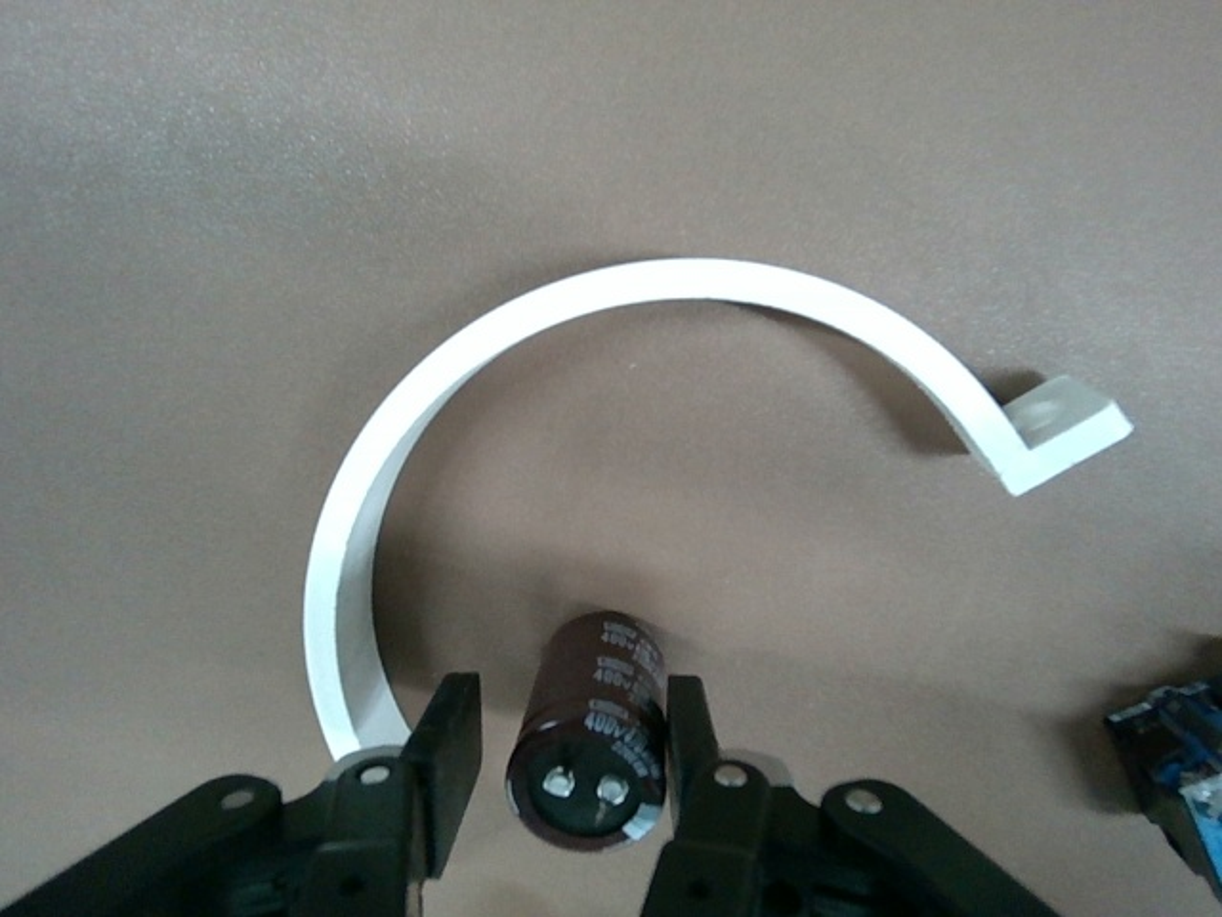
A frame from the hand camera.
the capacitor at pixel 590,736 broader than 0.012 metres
Yes
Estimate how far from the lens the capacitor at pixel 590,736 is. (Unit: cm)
13.3 centimetres
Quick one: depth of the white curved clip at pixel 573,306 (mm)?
138 millimetres
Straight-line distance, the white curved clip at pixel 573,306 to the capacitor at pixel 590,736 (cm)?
7.8 centimetres
